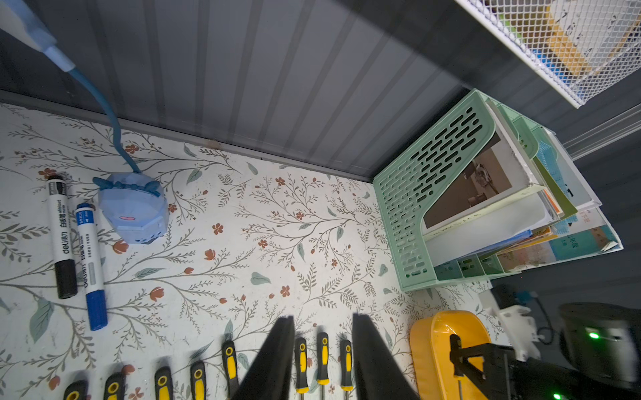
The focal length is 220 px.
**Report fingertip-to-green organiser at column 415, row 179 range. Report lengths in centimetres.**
41.9 cm

